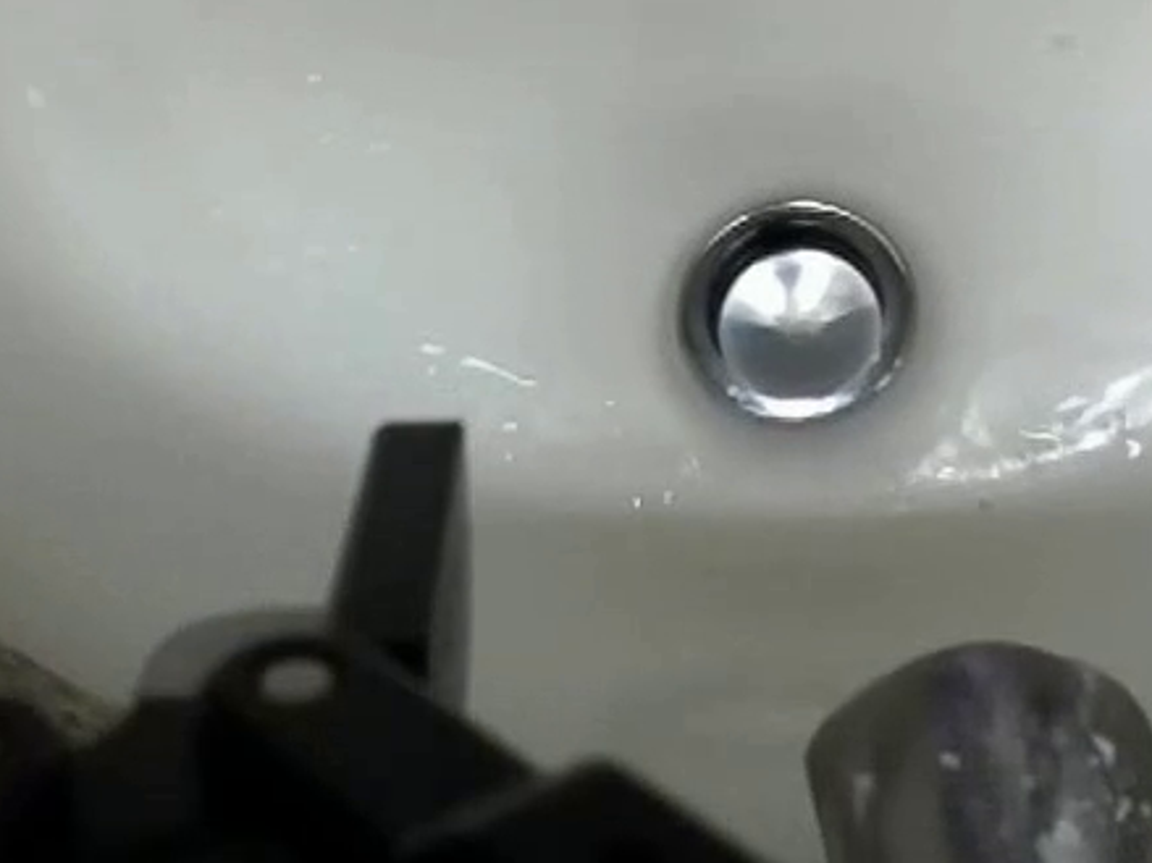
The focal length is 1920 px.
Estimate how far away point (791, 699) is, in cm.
29.9
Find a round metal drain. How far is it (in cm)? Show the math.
Location: (801, 276)
Edge pixels: (680, 312), (911, 312)
Span in pixels = 911 − 680 = 231 px
Physical span ≈ 3.5 cm
Depth = focal length × physical span / span in pixels = 1920 × 3.5 / 231 = 29.1 cm
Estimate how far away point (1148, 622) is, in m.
0.300
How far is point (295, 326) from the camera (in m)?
0.296
